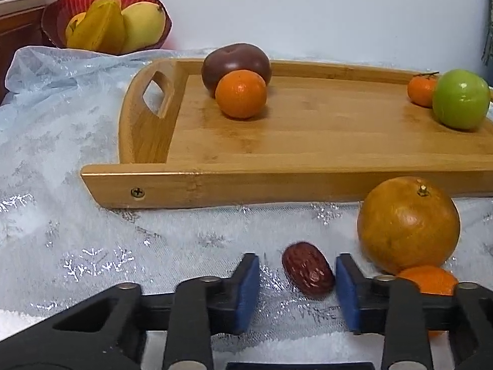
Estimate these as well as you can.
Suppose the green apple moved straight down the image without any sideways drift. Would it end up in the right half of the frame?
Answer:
yes
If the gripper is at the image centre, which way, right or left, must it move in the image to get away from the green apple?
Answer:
left
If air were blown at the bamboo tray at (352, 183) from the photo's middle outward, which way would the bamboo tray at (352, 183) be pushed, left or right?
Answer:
right
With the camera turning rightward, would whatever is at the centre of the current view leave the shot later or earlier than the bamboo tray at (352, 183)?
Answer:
earlier
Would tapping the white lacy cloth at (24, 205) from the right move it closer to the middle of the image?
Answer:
no
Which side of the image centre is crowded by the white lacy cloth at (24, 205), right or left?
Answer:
left
